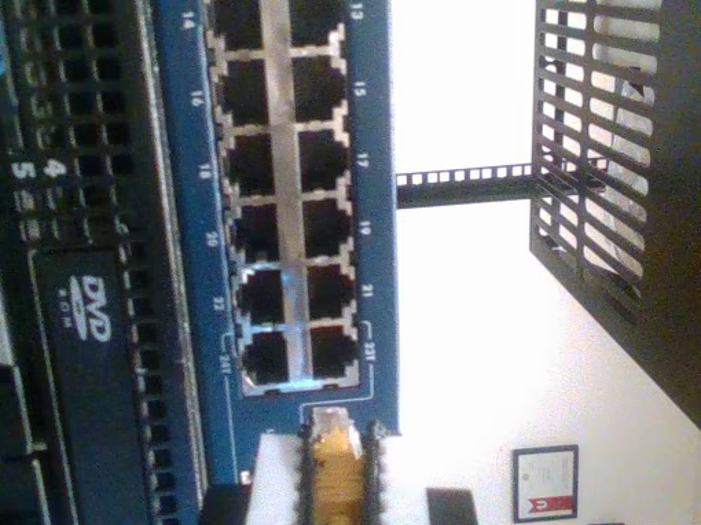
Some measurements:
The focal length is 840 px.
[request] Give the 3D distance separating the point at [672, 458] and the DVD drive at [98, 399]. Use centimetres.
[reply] About 347.0 cm, straight-line.
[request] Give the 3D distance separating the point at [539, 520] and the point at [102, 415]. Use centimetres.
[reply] About 347.1 cm, straight-line.
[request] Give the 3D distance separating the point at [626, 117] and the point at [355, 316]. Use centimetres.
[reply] About 29.7 cm, straight-line.
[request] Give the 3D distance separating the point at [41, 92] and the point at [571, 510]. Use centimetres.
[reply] About 358.6 cm, straight-line.
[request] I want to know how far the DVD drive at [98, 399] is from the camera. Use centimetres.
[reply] Depth: 16.6 cm.
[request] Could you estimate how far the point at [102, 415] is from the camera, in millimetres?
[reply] Estimated at 168 mm.
